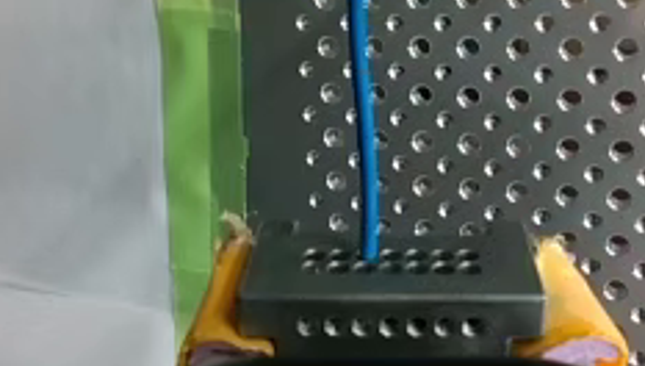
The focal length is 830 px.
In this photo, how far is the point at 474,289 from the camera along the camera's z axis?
0.367 ft

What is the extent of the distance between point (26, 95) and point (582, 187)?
0.27 meters

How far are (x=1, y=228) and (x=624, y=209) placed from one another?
0.33m

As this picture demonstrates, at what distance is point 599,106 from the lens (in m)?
0.32

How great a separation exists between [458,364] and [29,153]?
15.37 inches

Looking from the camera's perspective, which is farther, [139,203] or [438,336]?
[139,203]

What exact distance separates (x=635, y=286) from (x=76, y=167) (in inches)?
10.71

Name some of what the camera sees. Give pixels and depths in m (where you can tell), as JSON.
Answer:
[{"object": "cable", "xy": [366, 81]}, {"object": "black perforated connector", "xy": [391, 289], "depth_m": 0.112}]

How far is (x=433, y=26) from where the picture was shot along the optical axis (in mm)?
329

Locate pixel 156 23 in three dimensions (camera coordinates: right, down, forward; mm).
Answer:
(-74, -71, 377)

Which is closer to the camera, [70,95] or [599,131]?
[599,131]

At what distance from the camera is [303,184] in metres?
0.38

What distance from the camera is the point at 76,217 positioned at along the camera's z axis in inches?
17.25

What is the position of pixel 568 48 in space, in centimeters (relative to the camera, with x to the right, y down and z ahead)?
(9.5, -5.2, 31.6)

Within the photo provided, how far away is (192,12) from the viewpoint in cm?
36.7

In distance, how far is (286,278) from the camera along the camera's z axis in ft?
0.38

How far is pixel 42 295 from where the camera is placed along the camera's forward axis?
1.529ft

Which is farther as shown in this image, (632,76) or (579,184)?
(579,184)
